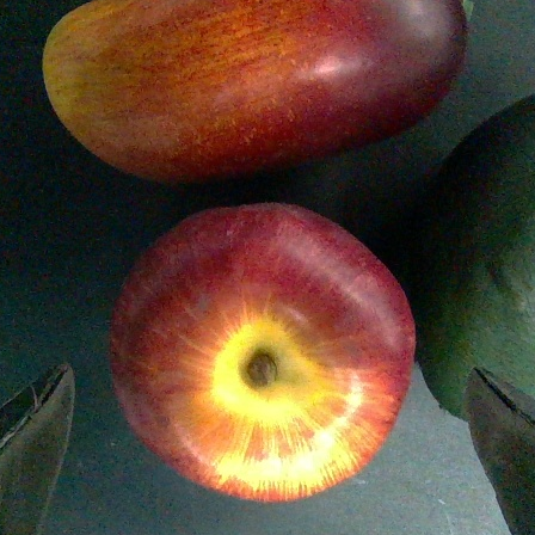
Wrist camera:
Next target the long red-orange fruit at x=252, y=74: what gripper-frame move gets the fingertips there? Roughly is fine.
left 0 cm / up 6 cm / forward 4 cm
Hey, is the hand aimed at the dark green fruit at x=523, y=247 to within about 3 cm? True or false?
false
Determine whether the gripper is lined up with the apple at x=263, y=352 to a tolerance of 2 cm. True or false?
true
